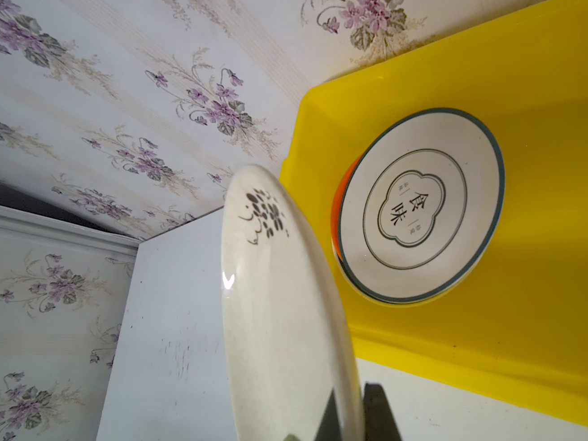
Check whether the distance from the camera to the spot at [473, 84] exceeds 6 in.
Answer: yes
Relative to the camera, is the spot at [96, 376] nearer than the spot at [295, 31]?
Answer: no
Tell me how far into the scene the spot at [198, 158] sits, measured from the camera.
Answer: ~21.3 in
